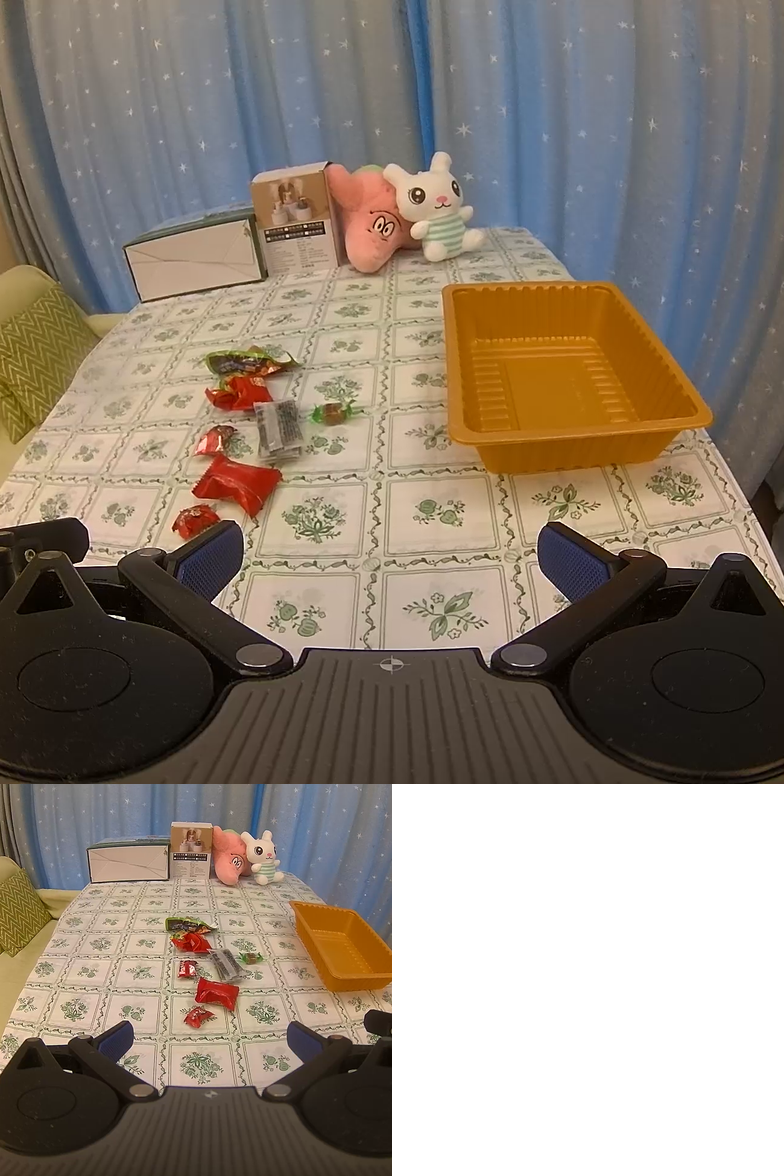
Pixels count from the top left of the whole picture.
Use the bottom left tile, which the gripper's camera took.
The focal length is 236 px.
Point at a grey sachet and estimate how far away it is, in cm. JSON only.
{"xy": [225, 964], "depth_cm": 40.8}
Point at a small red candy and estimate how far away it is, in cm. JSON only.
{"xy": [199, 1017], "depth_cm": 32.7}
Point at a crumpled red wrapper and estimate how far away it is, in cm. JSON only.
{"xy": [191, 942], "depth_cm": 46.1}
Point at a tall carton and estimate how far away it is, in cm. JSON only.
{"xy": [190, 851], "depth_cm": 69.0}
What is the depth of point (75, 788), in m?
0.775
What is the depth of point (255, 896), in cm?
67.4
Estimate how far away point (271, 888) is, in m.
0.754
